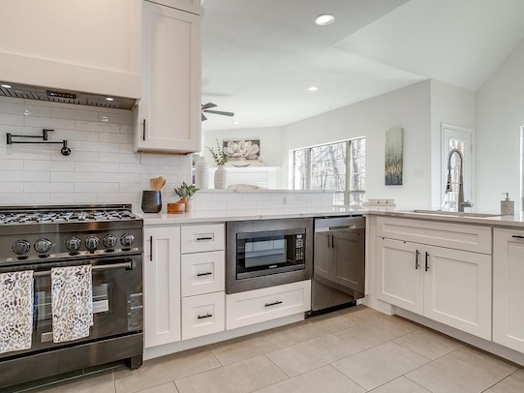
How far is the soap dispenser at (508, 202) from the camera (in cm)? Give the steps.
Endpoints: (507, 192), (507, 215)
Actual span: about 17.2 cm
Span in pixels = 215 - 192 = 23 px
Focal length: about 300 px
Distance = focal length * actual span / span in pixels = 300 * 17.2 / 23 = 224.3 cm
